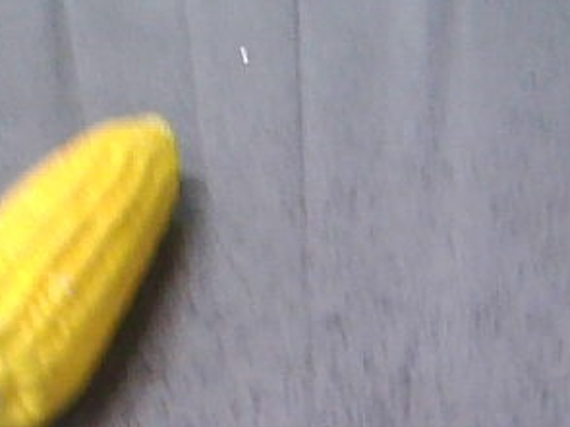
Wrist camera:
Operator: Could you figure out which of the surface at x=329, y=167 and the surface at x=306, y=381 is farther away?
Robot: surface at x=329, y=167
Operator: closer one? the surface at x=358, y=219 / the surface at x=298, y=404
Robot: surface at x=298, y=404
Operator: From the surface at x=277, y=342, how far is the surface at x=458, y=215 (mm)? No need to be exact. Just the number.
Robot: 113
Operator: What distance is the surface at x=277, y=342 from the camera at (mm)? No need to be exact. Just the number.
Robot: 305
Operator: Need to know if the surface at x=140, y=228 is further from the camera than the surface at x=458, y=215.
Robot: no
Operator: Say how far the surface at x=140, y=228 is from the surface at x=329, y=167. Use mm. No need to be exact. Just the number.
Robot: 132
